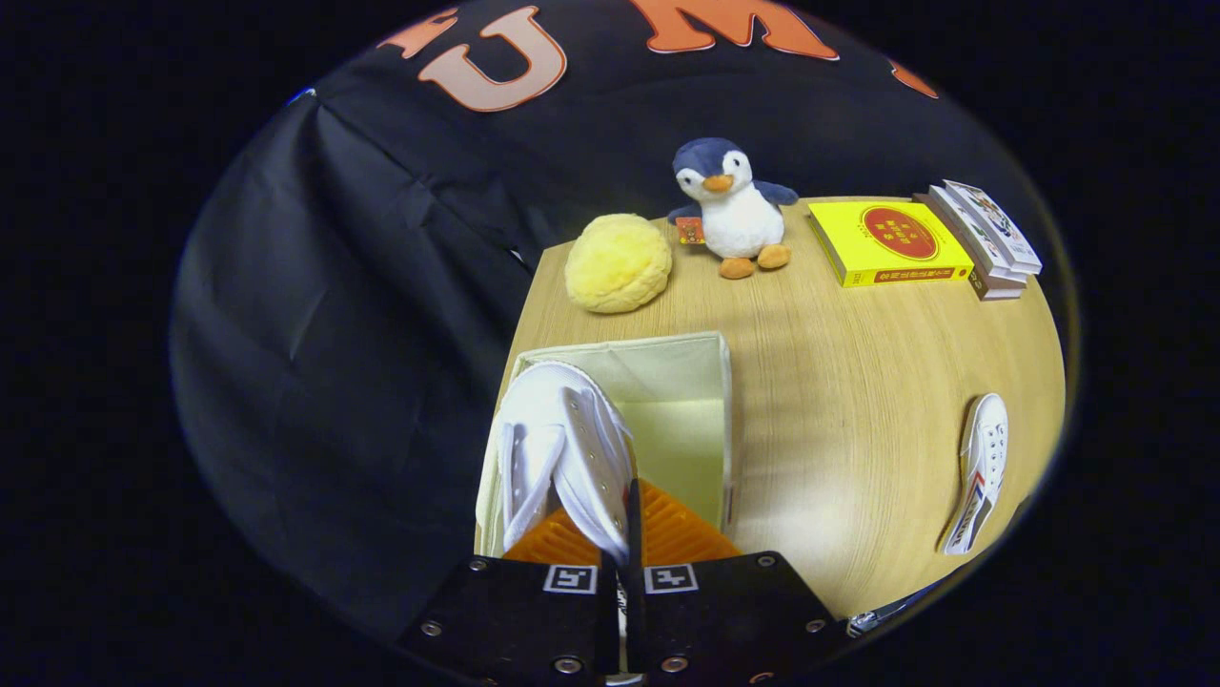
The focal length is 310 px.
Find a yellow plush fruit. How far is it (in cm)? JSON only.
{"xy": [620, 260], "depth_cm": 38.0}
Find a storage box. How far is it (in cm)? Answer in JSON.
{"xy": [662, 375], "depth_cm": 28.5}
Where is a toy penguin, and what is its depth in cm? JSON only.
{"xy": [735, 203], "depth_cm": 33.2}
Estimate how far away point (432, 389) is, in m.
0.741
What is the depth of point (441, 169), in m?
0.564
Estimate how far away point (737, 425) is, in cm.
32.8
